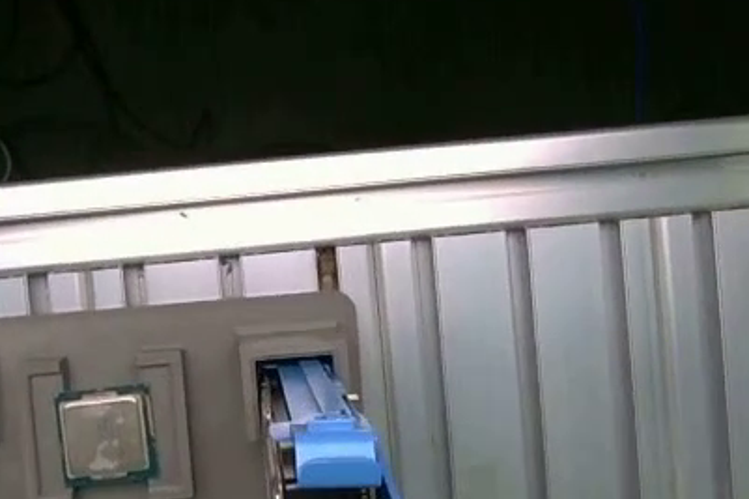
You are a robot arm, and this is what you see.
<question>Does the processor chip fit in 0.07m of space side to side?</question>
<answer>yes</answer>
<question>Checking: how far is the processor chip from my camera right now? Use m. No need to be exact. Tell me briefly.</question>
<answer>0.29m from the camera.</answer>
